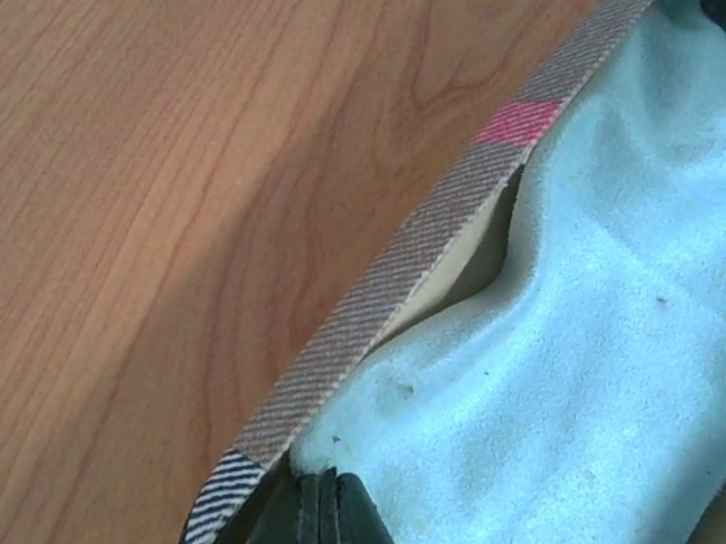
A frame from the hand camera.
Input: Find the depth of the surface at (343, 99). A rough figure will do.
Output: About 154 mm
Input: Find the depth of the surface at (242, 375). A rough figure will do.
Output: About 132 mm
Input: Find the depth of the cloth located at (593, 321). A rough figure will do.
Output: About 109 mm
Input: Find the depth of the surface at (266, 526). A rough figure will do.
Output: About 72 mm
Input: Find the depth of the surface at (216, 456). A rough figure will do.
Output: About 126 mm
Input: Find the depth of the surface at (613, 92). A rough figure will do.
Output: About 117 mm
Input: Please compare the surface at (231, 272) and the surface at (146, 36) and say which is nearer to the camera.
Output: The surface at (231, 272)
